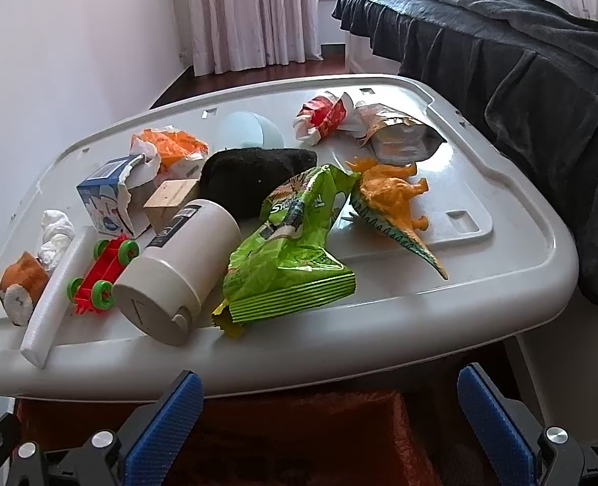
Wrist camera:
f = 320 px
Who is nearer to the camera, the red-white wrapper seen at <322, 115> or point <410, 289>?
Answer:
point <410, 289>
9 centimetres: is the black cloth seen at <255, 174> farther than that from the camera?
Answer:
yes
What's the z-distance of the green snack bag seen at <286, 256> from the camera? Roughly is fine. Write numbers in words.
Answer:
fourteen centimetres
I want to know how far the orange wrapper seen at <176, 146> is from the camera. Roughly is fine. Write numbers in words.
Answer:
twenty-nine centimetres
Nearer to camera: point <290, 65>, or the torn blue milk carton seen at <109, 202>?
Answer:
the torn blue milk carton seen at <109, 202>
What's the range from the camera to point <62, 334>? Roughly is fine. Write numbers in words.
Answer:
nineteen centimetres
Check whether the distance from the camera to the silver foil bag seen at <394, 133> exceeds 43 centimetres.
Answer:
no
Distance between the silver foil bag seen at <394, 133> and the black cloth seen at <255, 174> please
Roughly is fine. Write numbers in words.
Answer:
eleven centimetres
